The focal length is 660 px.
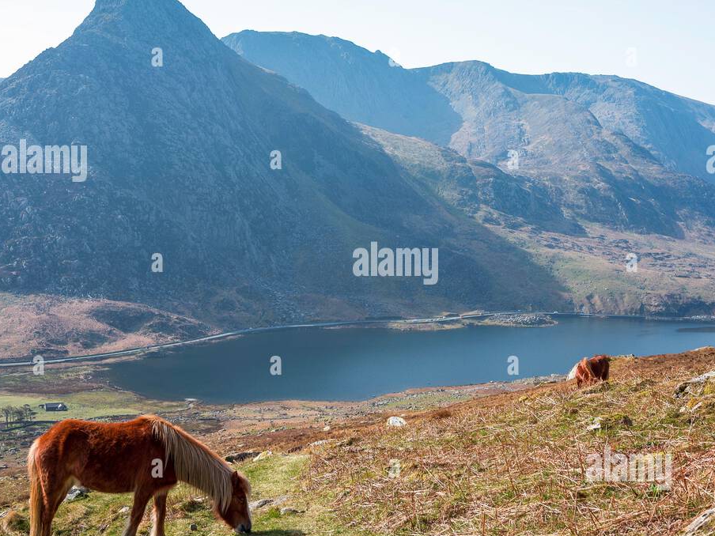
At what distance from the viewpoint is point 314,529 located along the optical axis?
1259 centimetres

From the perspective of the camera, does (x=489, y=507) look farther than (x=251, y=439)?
No

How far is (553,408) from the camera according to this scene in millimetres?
18487

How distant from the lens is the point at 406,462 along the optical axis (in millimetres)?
15761

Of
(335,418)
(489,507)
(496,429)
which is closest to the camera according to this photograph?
(489,507)

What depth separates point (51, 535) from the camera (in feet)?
43.9

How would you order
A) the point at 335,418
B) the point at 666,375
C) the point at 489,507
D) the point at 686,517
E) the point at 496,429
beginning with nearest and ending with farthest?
the point at 686,517
the point at 489,507
the point at 496,429
the point at 666,375
the point at 335,418

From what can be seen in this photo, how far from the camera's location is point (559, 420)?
1660 centimetres

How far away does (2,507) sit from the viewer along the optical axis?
2194 cm

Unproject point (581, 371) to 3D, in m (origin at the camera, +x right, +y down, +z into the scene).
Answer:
(8.25, 3.80, 23.86)

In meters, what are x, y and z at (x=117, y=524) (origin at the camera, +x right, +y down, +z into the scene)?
(-5.08, 5.46, 14.18)

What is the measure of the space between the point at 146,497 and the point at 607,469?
8.37m

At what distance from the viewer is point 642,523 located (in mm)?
9066

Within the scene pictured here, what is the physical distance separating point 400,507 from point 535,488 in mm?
2578

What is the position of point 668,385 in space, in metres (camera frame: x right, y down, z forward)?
(8.55, 3.23, 17.68)

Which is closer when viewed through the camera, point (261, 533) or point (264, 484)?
point (261, 533)

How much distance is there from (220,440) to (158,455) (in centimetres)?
4581

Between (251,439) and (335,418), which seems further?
(335,418)

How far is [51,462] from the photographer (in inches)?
478

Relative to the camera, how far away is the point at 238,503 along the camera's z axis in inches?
506

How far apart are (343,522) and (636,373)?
58.1ft

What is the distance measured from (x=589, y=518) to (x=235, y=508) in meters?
6.77

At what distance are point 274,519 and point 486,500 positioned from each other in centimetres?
464
